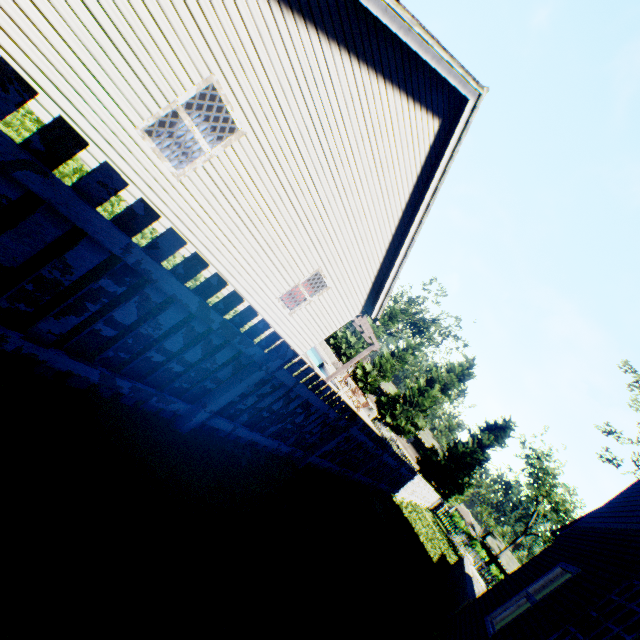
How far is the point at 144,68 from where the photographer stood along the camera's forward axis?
15.7ft

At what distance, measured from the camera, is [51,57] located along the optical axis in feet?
14.1

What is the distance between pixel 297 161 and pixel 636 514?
341 inches

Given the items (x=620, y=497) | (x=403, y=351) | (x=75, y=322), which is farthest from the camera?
(x=403, y=351)

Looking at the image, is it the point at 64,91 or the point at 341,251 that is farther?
the point at 341,251

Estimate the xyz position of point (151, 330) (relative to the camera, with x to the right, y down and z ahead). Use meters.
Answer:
(-1.13, 0.07, 2.14)

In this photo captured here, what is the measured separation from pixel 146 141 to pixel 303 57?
311 cm

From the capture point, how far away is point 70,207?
1.45 m

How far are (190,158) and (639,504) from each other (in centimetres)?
1008

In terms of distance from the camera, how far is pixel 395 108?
7113 millimetres

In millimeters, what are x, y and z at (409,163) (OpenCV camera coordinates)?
(2318, -4054, 8289)

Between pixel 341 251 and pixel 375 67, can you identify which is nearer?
pixel 375 67

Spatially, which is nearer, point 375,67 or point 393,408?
point 375,67

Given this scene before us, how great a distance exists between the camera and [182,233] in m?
6.69

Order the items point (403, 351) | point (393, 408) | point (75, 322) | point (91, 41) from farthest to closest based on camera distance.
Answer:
1. point (403, 351)
2. point (393, 408)
3. point (91, 41)
4. point (75, 322)

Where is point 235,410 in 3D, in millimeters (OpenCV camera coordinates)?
(-861, 922, 3262)

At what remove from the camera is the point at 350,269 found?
389 inches

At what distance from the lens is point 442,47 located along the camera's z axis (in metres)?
6.21

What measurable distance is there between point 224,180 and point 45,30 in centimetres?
295

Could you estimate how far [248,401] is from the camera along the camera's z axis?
3.27 metres

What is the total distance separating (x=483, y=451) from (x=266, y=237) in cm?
3428

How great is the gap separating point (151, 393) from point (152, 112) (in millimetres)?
4961

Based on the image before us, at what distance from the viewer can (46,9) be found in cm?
402
